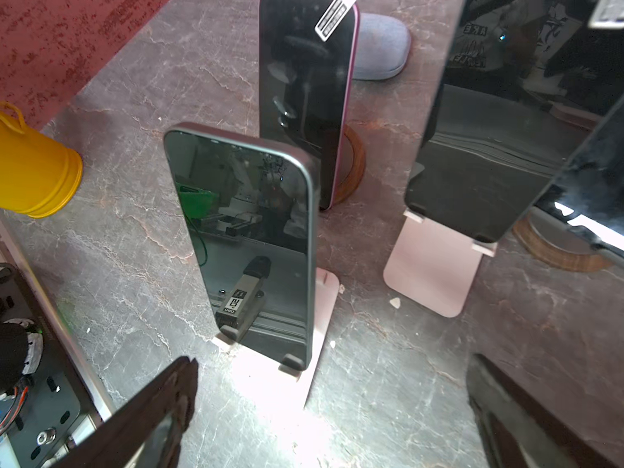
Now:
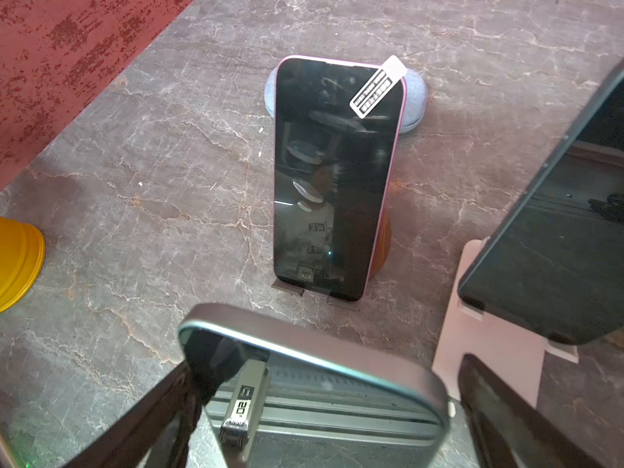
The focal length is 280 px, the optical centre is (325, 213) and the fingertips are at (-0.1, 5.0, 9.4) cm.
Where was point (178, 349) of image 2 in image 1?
[184, 249]
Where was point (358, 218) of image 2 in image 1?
[323, 132]
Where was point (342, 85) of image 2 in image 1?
[309, 12]
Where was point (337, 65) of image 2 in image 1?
out of view
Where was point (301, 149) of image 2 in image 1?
[279, 70]
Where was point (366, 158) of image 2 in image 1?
[330, 77]
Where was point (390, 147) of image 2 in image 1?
[347, 67]
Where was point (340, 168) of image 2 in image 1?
[309, 87]
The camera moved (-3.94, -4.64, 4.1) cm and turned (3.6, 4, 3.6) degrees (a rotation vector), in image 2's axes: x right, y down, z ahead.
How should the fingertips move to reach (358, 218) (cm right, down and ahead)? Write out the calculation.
Match in image 1: (323, 132)
Lens distortion: small, but non-square pixels can throw off triangulation
Depth by eye ≈ 17.4 cm
Right of the camera = (x - centre x) · depth / focal length = (358 - 325) · 17.4 / 280 = 2.1 cm
Down from the camera = (y - centre y) · depth / focal length = (218 - 213) · 17.4 / 280 = 0.3 cm
From the fingertips = (right, down, depth) - fingertips = (2.1, 0.3, 17.4) - (-0.1, 5.0, 9.4) = (2.2, -4.7, 8.0) cm
If I closed now, would that point be between the fingertips? no
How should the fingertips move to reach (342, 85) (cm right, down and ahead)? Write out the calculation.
Match in image 1: (309, 12)
Lens distortion: small
Corrected for the turn = (309, 12) rotated by (-3.6, -4, -3.6) degrees = (279, 38)
Shift in x = 279 - 342 = -63 px
Pixels from centre = 279 - 325 = -46 px
Depth = (focal length · move right - pixels from centre · move ahead) / shift = (280 · (-3.94) - (-46) · 4.1) / (-63) = (-1103.2 - (-188.6)) / (-63) = -914.6 / (-63) = 14.5 cm
Right of the camera ≈ 0.9 cm
Down from the camera ≈ -6.2 cm
From the fingertips = (right, down, depth) - fingertips = (0.9, -6.2, 14.5) - (-0.1, 5.0, 9.4) = (1.0, -11.2, 5.1) cm
If I closed now, would that point be between the fingertips? no
